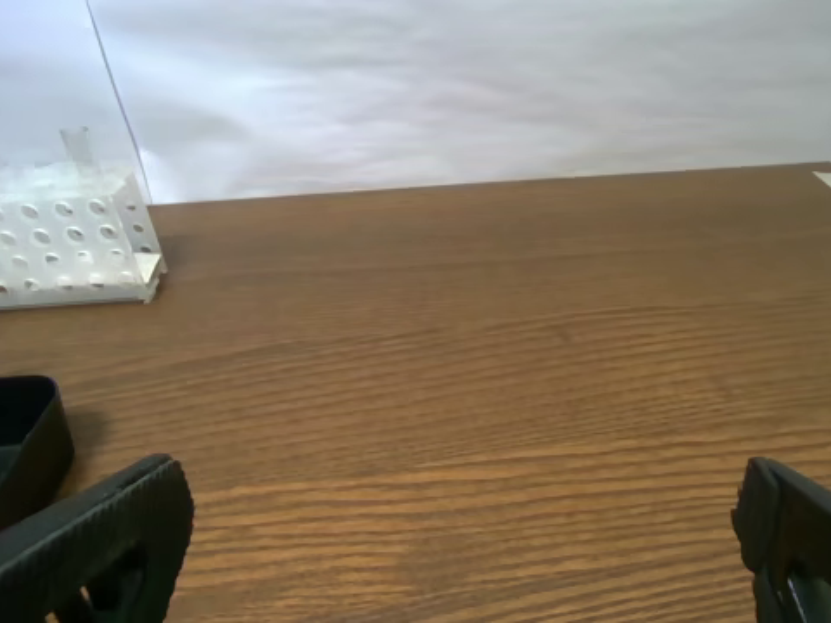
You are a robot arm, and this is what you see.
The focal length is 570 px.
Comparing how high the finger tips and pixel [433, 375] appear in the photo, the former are lower.
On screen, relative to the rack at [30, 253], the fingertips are lower.
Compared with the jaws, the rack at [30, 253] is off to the left.
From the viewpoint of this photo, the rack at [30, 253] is 39 centimeters away.
